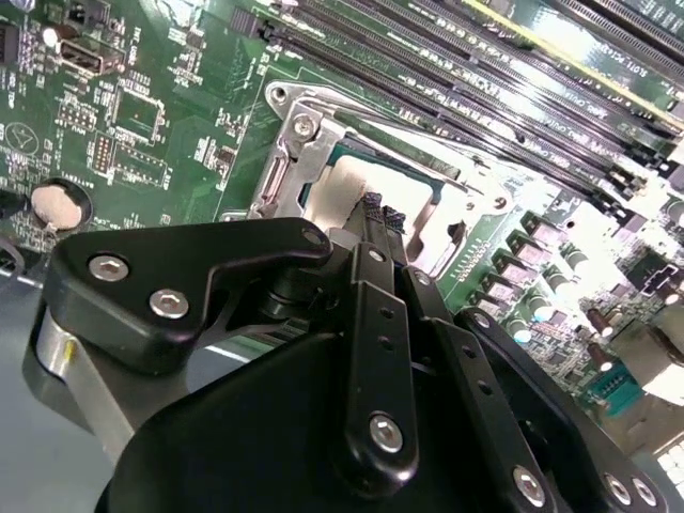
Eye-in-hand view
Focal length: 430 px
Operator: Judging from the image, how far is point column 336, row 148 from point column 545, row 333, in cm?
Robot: 13.4 cm.
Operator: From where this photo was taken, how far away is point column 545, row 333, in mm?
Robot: 201 mm.
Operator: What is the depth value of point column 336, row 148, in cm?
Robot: 15.4 cm.
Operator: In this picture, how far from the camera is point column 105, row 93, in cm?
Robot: 15.3 cm.
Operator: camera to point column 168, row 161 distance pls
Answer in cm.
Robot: 16.5 cm.
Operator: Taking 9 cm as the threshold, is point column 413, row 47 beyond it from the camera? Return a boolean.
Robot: True
